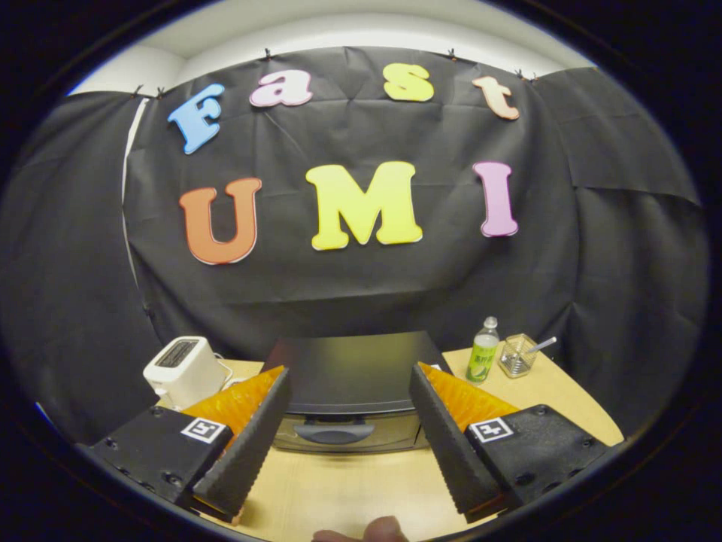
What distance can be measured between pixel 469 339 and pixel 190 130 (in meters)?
1.481

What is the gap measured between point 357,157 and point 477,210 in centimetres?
46.2

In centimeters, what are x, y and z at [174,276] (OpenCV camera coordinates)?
(-68.9, 2.1, 69.8)

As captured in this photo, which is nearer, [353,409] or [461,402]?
[461,402]

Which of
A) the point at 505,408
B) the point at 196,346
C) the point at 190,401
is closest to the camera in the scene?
the point at 505,408

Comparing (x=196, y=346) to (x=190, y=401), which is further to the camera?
(x=196, y=346)

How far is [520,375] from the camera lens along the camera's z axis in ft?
1.620

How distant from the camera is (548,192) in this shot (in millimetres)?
753

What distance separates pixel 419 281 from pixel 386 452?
0.603 metres

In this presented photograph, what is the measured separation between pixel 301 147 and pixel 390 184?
341 mm

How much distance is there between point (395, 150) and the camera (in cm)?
73.7

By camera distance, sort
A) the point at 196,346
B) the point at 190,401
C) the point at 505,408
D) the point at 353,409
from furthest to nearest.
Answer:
the point at 196,346, the point at 190,401, the point at 353,409, the point at 505,408

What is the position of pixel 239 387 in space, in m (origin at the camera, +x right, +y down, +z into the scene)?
(-0.066, 0.073, 0.105)

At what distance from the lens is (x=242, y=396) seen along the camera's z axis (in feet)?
0.316

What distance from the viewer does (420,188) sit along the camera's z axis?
759 millimetres

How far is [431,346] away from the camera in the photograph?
0.450 meters

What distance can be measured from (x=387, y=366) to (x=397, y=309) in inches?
16.67

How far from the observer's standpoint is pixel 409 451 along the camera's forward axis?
12.28 inches

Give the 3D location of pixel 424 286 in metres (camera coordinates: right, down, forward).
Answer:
(0.213, 0.059, 0.793)

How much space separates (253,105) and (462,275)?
1.091 meters

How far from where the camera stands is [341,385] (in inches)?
13.56

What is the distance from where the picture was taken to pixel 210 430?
5.5 centimetres
